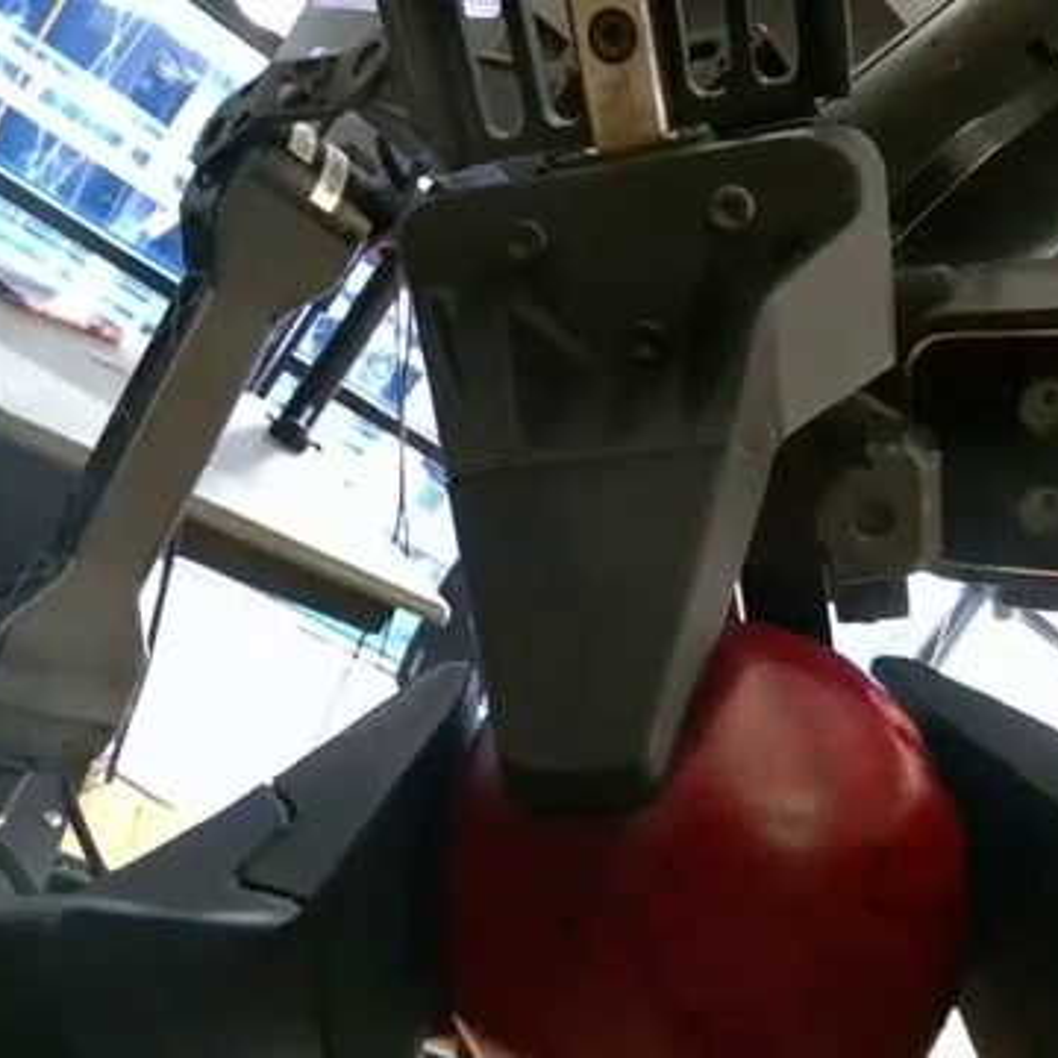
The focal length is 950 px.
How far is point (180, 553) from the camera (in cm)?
82.0
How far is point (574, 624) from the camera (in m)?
0.079
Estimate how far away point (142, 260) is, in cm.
311.6
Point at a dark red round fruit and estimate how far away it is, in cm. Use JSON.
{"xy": [733, 924], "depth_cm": 6.9}
